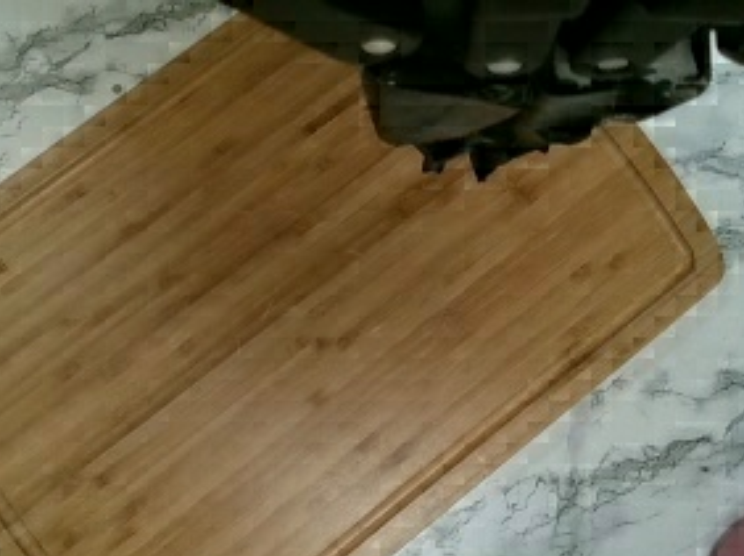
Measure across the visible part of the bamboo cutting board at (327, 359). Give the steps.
Actual size ~ 29.6 cm
Edge pixels: (127, 93), (442, 513)
Size in pixels = sqrt((442 - 127)**2 + (513 - 93)**2) = 525 px
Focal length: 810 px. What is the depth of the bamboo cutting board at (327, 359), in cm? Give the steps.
Depth = focal length * actual size / size in pixels = 810 * 29.6 / 525 = 45.7 cm
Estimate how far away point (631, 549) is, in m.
0.43
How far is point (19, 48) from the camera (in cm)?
50.1
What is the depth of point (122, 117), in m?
0.47
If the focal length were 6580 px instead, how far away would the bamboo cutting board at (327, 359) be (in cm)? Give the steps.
Depth = focal length * actual size / size in pixels = 6580 * 29.6 / 525 = 371.0 cm
